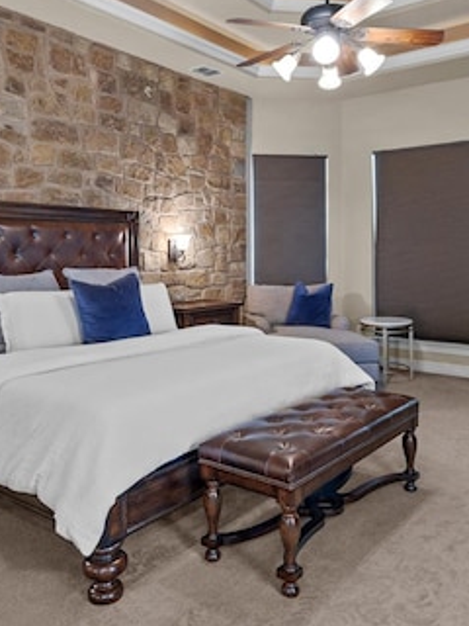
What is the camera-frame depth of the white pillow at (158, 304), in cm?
428.1
